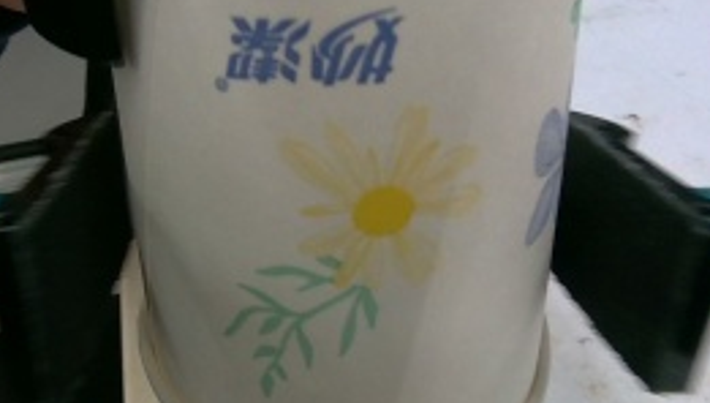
Q: Straight-line distance, pixel column 705, row 31 to pixel column 436, row 270?
a) 15.7 in
b) 29.9 in
A: a) 15.7 in
Q: Straight-line distance, pixel column 374, row 368 to pixel column 259, row 34?
a) 3.5 in
b) 1.0 in
c) 1.9 in
A: c) 1.9 in
Q: Straight-line distance, pixel column 346, row 63 to pixel column 194, row 12 (inches)?
A: 0.7 in.
Q: Which has the lower depth value, pixel column 346, row 63 or pixel column 705, row 31?
a) pixel column 346, row 63
b) pixel column 705, row 31
A: a) pixel column 346, row 63
Q: In this photo, does pixel column 564, row 317 lie less than 20 in from the point the shot was taken from?
a) Yes
b) No
A: a) Yes
Q: Find the depth of pixel column 436, row 270.
a) 1.5 in
b) 3.2 in
A: b) 3.2 in
Q: Report the depth value at pixel column 194, row 12.
a) 9.2 in
b) 2.6 in
c) 4.9 in
d) 17.1 in
A: b) 2.6 in
